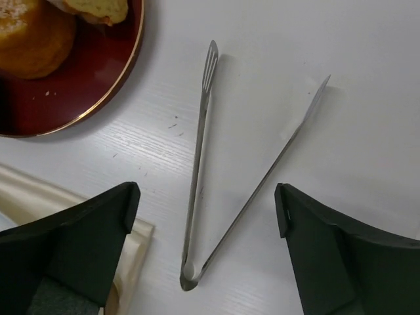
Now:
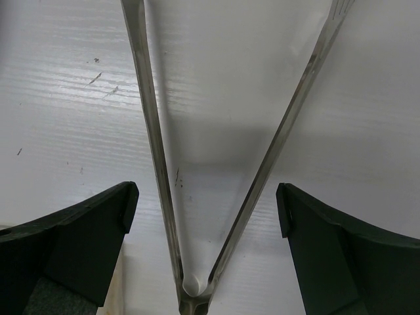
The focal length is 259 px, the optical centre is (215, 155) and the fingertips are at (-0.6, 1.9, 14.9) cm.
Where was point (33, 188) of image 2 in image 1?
[113, 178]
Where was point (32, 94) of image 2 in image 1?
[135, 126]
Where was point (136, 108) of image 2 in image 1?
[190, 146]
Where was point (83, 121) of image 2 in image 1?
[157, 146]
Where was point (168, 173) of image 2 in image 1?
[197, 187]
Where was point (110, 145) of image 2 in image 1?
[168, 162]
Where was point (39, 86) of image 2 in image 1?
[140, 123]
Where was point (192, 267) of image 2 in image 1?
[193, 256]
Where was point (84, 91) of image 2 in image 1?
[163, 131]
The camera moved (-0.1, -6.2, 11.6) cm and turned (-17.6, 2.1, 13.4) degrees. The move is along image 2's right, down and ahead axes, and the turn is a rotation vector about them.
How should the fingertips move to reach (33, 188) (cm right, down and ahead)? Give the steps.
Match in image 1: (113, 178)
Lens distortion: small
Without the rotation = (113, 178) rotated by (17.6, -2.1, -13.4) degrees = (100, 123)
Shift in x = 100 - 33 = 67 px
Pixels from centre = 100 - 215 = -115 px
Depth = (focal length · move right - pixels from centre · move ahead) / shift = (259 · (-0.1) - (-115) · 11.6) / 67 = (-25.9 - (-1334)) / 67 = 1308.1 / 67 = 19.5 cm
Right of the camera ≈ -14.0 cm
Down from the camera ≈ 2.5 cm
From the fingertips = (right, down, depth) - fingertips = (-14.0, 2.5, 19.5) - (-0.6, 1.9, 14.9) = (-13.4, 0.6, 4.6) cm
Is that point where the fingertips would close? no
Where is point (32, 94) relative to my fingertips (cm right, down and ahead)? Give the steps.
Match in image 1: (135, 126)
Lens distortion: small
Without the rotation = (135, 126) rotated by (17.6, -2.1, -13.4) degrees = (103, 63)
Shift in x = 103 - 32 = 71 px
Pixels from centre = 103 - 215 = -112 px
Depth = (focal length · move right - pixels from centre · move ahead) / shift = (259 · (-0.1) - (-112) · 11.6) / 71 = (-25.9 - (-1299.2)) / 71 = 1273.3 / 71 = 17.9 cm
Right of the camera ≈ -12.9 cm
Down from the camera ≈ -4.3 cm
From the fingertips = (right, down, depth) - fingertips = (-12.9, -4.3, 17.9) - (-0.6, 1.9, 14.9) = (-12.3, -6.2, 3.0) cm
Is that point where the fingertips would close? no
